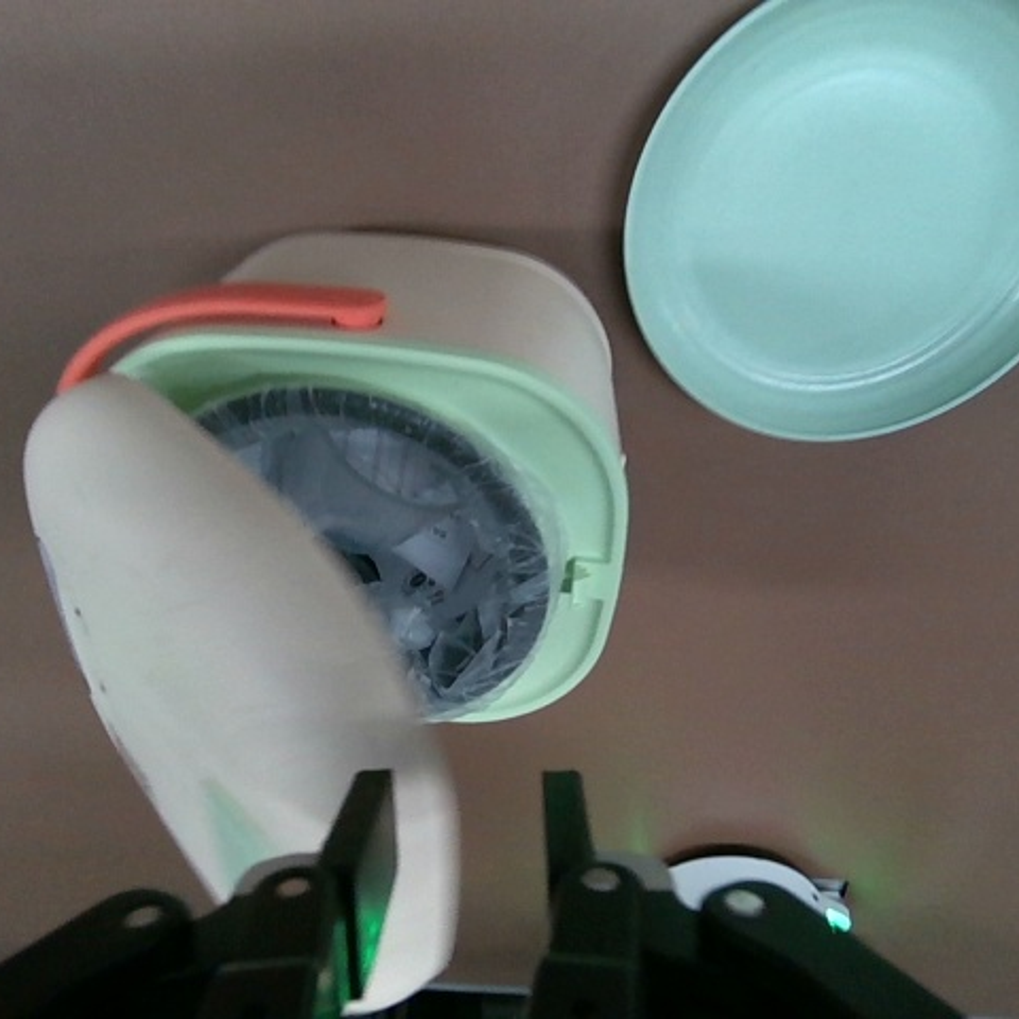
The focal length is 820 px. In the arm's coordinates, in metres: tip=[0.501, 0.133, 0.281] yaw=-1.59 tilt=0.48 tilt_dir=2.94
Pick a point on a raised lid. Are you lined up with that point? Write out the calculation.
Raised lid: pixel (230, 661)
Where the gripper would land: (531, 457)
Error right in the image ≈ -0.056 m
Error up in the image ≈ 0.007 m, ignoring height (the point only appears below the landing spot because of the viewpoint)
Image right, in the arm's axes = (cos(yaw), sin(yaw)) = (cos(-1.59), sin(-1.59)) = (-0.019, -1.000)
Image up, in the arm's axes = (-sin(yaw), cos(yaw)) = (1.000, -0.019)
Move = error right × image right + error up × image up = -0.056 × (-0.019, -1.000) + 0.007 × (1.000, -0.019) = (0.008, 0.056) m
Goal = tip + move = (0.501, 0.133) + (0.008, 0.056) = (0.509, 0.189) m
Length of the move = √(0.008² + 0.056²) = 0.057 m
Lined up (within 0.02 m)? 0.057 ≥ 0.02, so no
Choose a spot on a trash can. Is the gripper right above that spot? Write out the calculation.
Trash can: pixel (474, 406)
Where the gripper would land: (531, 457)
Error right in the image ≈ -0.017 m
Error up in the image ≈ 0.018 m
Image right, in the arm's axes = (cos(yaw), sin(yaw)) = (cos(-1.59), sin(-1.59)) = (-0.019, -1.000)
Image up, in the arm's axes = (-sin(yaw), cos(yaw)) = (1.000, -0.019)
Move = error right × image right + error up × image up = -0.017 × (-0.019, -1.000) + 0.018 × (1.000, -0.019) = (0.018, 0.017) m
Goal = tip + move = (0.501, 0.133) + (0.018, 0.017) = (0.519, 0.150) m
Length of the move = √(0.018² + 0.017²) = 0.025 m
Lined up (within 0.02 m)? 0.025 ≥ 0.02, so no
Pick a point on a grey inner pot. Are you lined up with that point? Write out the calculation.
Grey inner pot: pixel (410, 533)
Where the gripper would land: (531, 457)
Error right in the image ≈ -0.042 m
Error up in the image ≈ -0.035 m
Image right, in the arm's axes = (cos(yaw), sin(yaw)) = (cos(-1.59), sin(-1.59)) = (-0.019, -1.000)
Image up, in the arm's axes = (-sin(yaw), cos(yaw)) = (1.000, -0.019)
Move = error right × image right + error up × image up = -0.042 × (-0.019, -1.000) + (-0.035) × (1.000, -0.019) = (-0.034, 0.043) m
Goal = tip + move = (0.501, 0.133) + (-0.034, 0.043) = (0.467, 0.176) m
Length of the move = √((-0.034)² + 0.043²) = 0.055 m
Lined up (within 0.02 m)? 0.055 ≥ 0.02, so no
